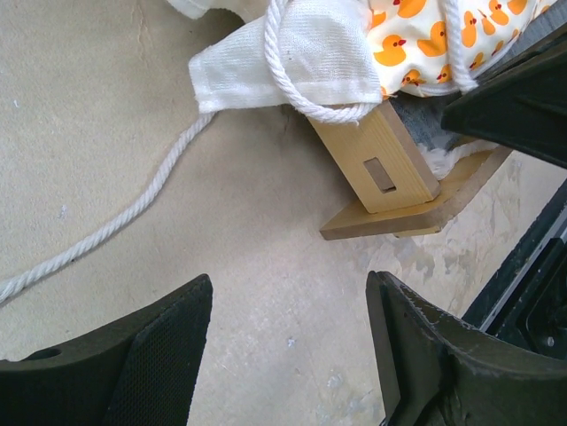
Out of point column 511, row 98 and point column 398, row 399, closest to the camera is point column 398, row 399.
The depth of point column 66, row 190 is 208 mm.
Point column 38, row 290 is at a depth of 197 mm.
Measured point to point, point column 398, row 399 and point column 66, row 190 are 190 mm apart.
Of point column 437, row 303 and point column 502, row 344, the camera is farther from point column 437, row 303.
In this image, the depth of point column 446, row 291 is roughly 319 mm.
